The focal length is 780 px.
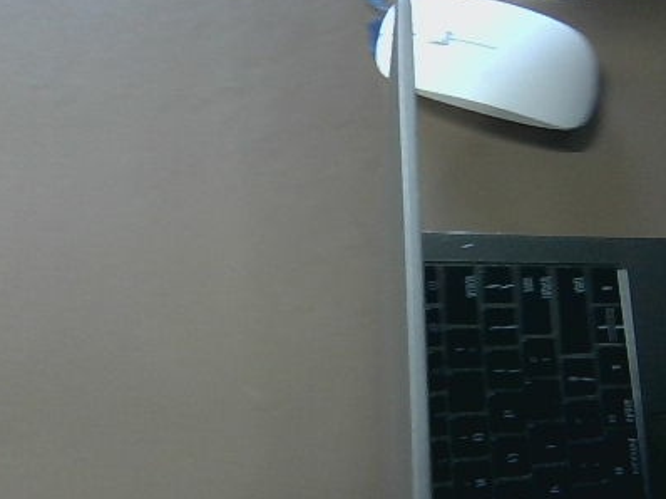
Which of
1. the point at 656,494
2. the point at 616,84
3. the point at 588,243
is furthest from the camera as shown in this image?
the point at 616,84

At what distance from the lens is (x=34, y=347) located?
358mm

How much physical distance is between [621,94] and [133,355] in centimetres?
28.2

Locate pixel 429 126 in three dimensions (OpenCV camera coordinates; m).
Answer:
(0.049, -0.063, 0.399)

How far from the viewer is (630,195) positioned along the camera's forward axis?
1.299 feet

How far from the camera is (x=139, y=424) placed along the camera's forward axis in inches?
13.88

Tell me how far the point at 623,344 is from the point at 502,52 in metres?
0.154

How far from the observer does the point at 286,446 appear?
355 mm

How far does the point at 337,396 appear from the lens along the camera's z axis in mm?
362

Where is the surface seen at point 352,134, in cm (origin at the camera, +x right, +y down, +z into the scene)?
(1.0, -5.8, 39.6)

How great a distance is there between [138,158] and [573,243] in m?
0.216

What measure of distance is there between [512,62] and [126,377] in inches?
9.47

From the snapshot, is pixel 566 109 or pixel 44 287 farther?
pixel 566 109

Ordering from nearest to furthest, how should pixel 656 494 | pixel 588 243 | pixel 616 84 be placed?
1. pixel 656 494
2. pixel 588 243
3. pixel 616 84

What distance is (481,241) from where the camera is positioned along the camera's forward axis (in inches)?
14.73

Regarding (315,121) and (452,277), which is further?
(315,121)

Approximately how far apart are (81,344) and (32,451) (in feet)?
0.168

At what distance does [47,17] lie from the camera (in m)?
0.398

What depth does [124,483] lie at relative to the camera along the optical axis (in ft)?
1.135

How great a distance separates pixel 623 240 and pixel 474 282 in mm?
80

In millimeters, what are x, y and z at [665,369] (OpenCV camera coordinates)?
(157, 57, 362)

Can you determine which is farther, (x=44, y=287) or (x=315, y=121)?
(x=315, y=121)

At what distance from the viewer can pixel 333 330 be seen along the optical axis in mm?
369
